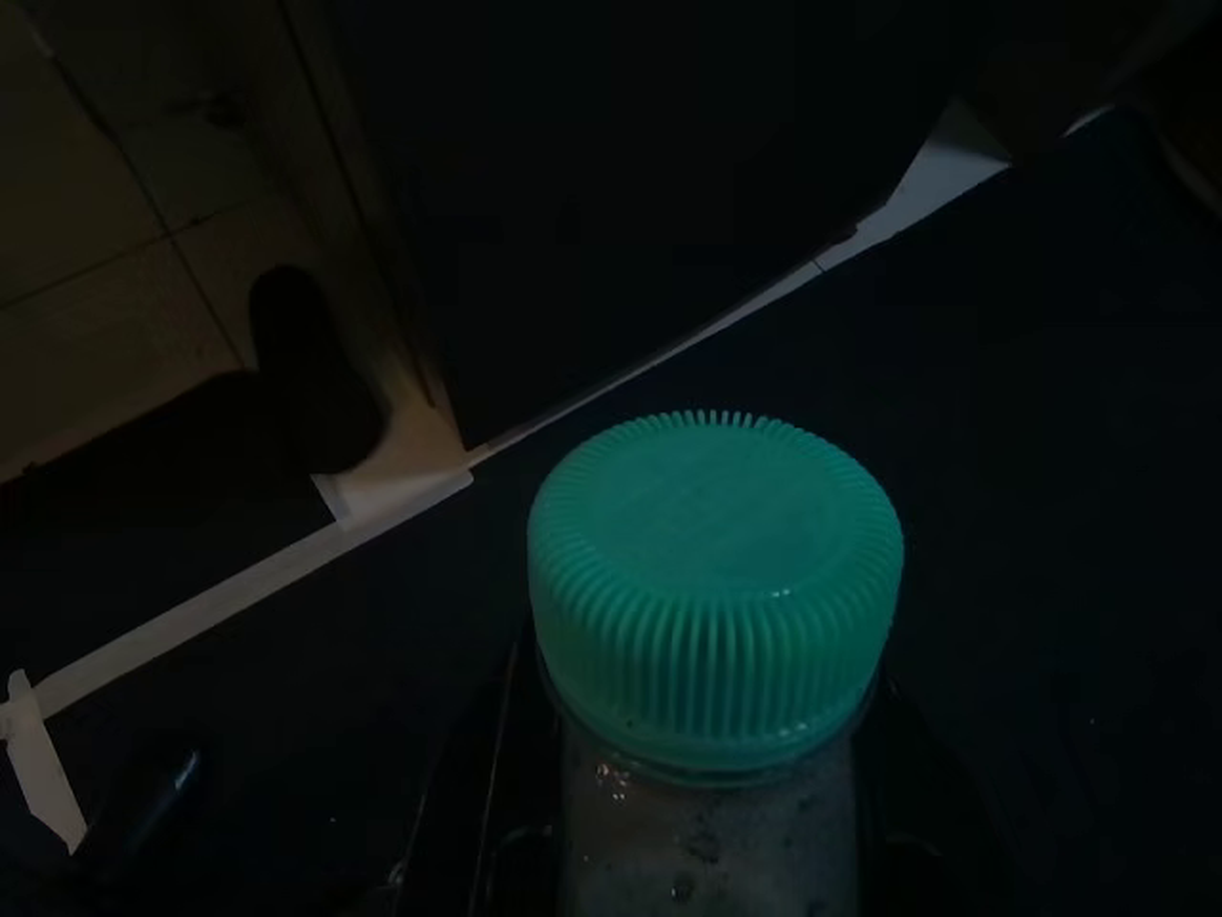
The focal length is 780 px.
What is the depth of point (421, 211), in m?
0.31
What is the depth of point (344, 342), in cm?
61.4
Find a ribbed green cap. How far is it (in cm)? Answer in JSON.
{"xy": [711, 595], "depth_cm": 6.1}
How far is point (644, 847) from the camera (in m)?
0.07
